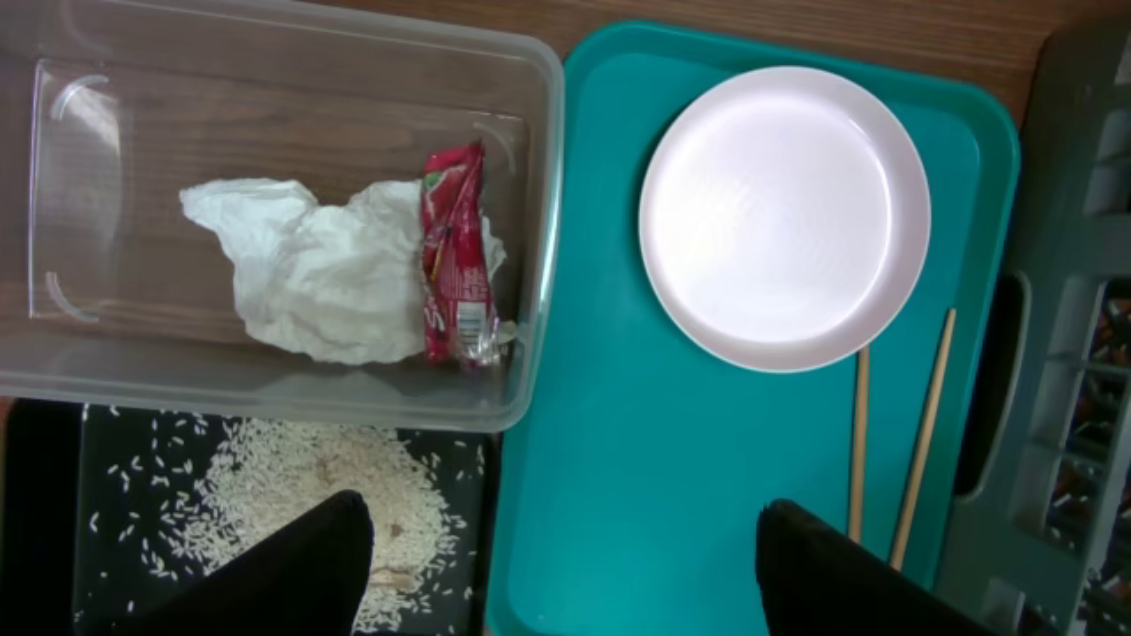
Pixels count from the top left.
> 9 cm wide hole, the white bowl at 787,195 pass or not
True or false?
False
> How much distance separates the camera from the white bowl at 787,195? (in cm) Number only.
37.1
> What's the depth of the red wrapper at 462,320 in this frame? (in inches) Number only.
12.7
